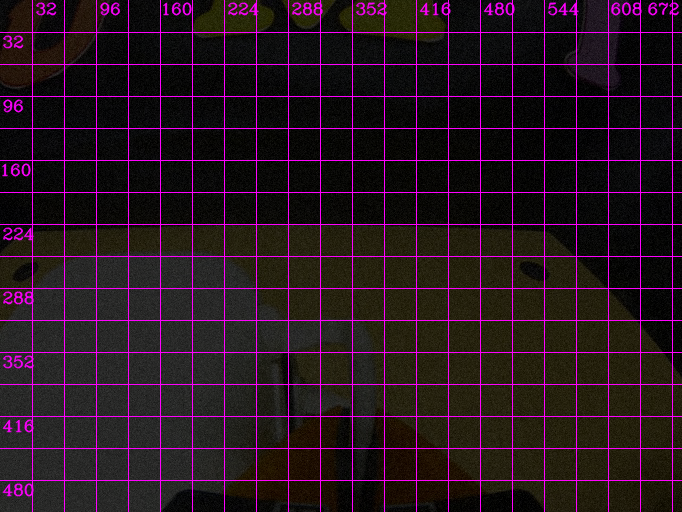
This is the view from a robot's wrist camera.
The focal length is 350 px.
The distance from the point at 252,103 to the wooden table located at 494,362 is 0.441 metres.
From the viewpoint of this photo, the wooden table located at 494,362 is 0.303 metres away.
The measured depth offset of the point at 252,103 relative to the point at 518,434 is 0.145 metres.
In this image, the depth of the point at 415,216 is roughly 0.499 metres.
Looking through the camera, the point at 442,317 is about 0.357 metres away.
